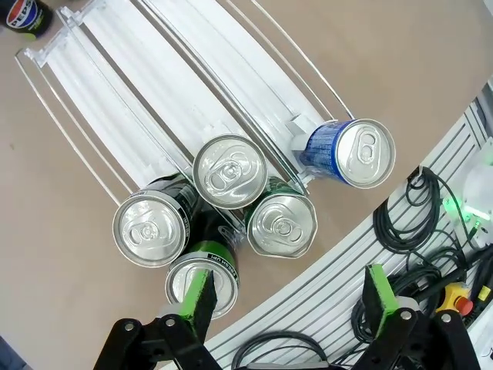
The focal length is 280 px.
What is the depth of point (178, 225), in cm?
18.2
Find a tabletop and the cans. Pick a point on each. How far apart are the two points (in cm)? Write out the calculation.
Tabletop: at (385, 55), depth ≈ 31.5 cm
Cans: at (229, 171), depth ≈ 18.3 cm
Gap in the image plane ≈ 26.2 cm
Depth gap = 31.5 − 18.3 = 13.2 cm
Total distance = √(gap in the image plane² + depth gap²) = √(26.2² + 13.2²) = 29.3 cm
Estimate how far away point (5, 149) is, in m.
0.298
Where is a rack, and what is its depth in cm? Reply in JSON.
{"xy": [146, 81], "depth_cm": 29.5}
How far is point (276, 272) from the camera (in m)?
0.351
